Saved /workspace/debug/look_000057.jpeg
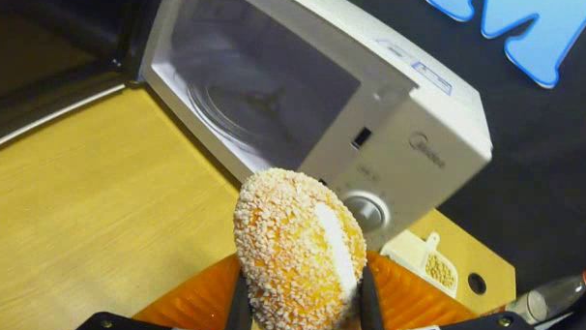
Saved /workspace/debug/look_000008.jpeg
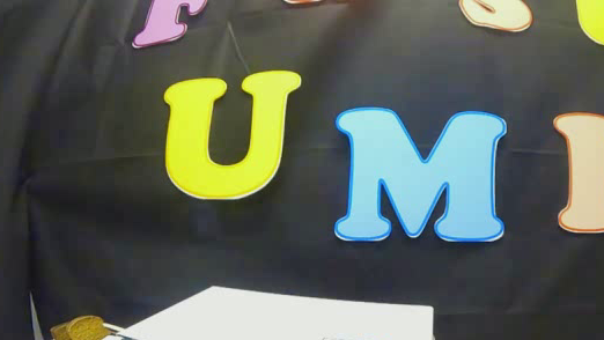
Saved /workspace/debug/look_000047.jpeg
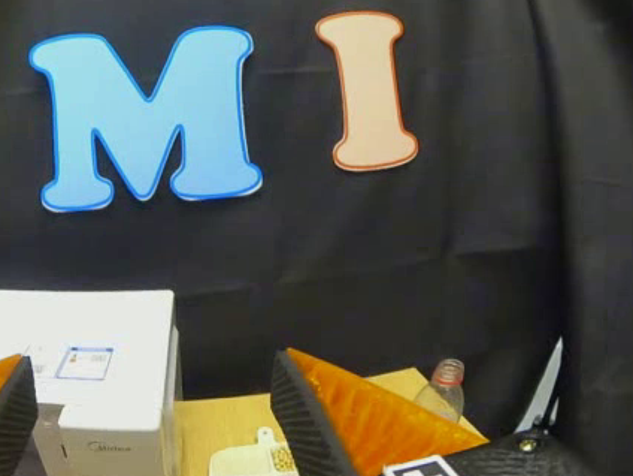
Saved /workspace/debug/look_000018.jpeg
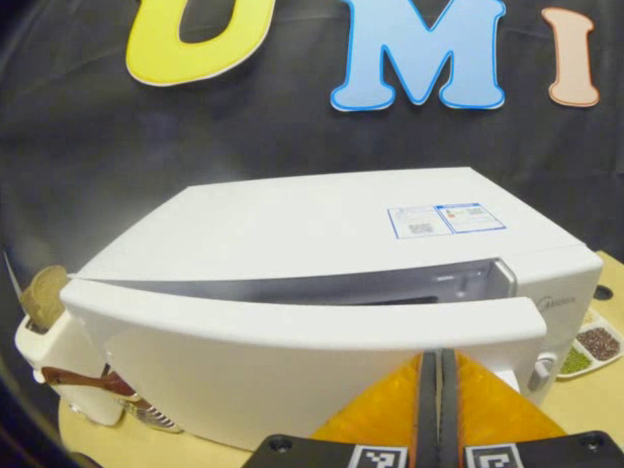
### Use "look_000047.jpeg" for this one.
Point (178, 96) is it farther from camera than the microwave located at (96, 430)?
Yes.

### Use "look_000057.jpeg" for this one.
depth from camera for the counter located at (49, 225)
221 millimetres.

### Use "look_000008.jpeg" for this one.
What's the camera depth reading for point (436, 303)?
644 millimetres.

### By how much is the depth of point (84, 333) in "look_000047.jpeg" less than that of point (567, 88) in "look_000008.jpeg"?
186 millimetres.

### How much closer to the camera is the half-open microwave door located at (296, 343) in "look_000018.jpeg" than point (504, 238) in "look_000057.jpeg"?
456 millimetres.

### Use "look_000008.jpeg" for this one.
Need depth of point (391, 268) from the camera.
678 millimetres.

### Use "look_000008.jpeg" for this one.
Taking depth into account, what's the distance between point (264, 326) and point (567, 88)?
775 millimetres.

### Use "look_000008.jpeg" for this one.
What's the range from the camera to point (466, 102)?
677 millimetres.

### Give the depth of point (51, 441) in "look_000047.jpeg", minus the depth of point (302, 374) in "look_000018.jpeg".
179 millimetres.

